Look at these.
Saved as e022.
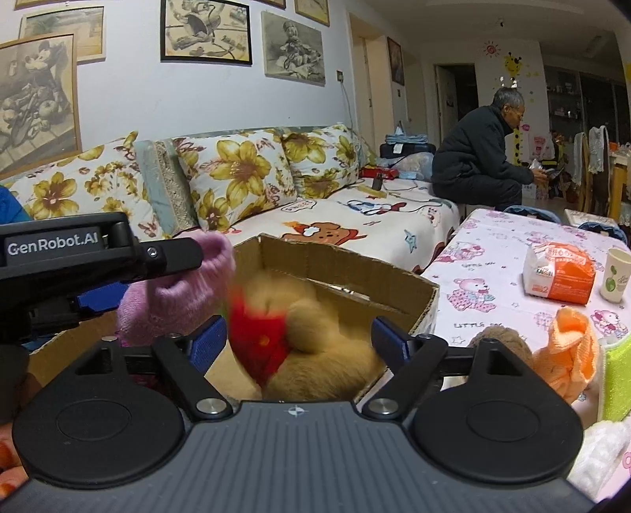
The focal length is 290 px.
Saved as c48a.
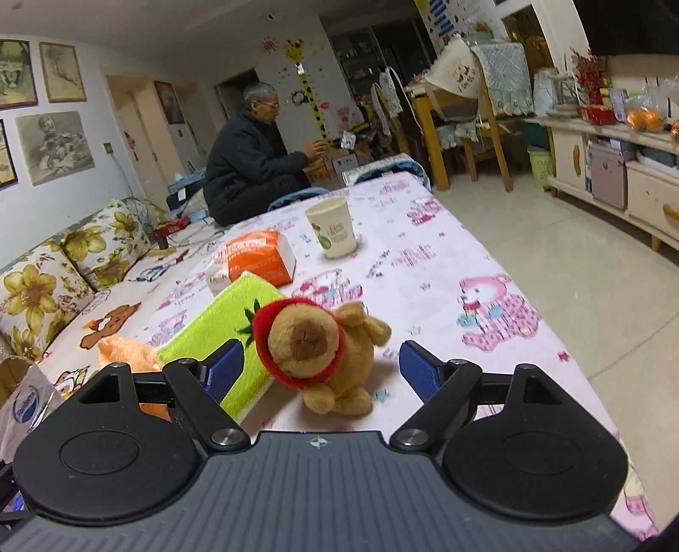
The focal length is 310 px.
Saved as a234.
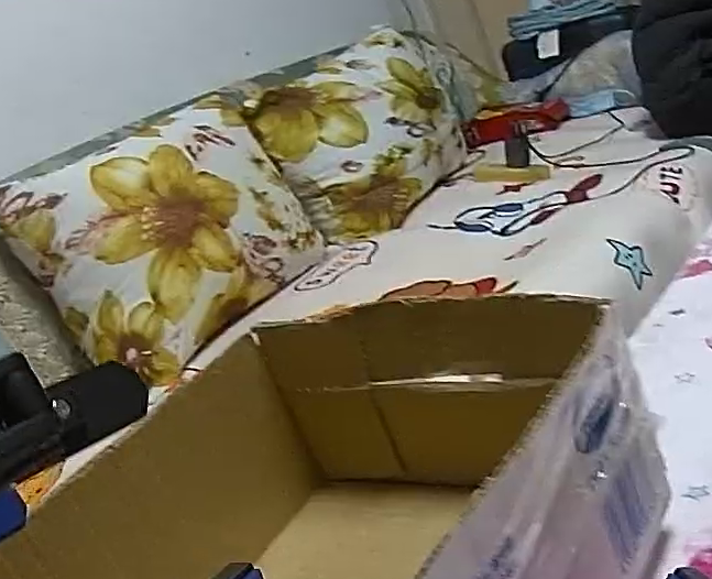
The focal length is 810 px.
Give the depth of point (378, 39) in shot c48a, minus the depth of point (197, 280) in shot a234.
2199mm
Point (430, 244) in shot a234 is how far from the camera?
1218mm
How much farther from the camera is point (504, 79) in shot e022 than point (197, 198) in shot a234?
1219mm
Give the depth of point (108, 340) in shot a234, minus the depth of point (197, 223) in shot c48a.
-477mm
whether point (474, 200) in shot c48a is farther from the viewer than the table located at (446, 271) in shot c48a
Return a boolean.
True
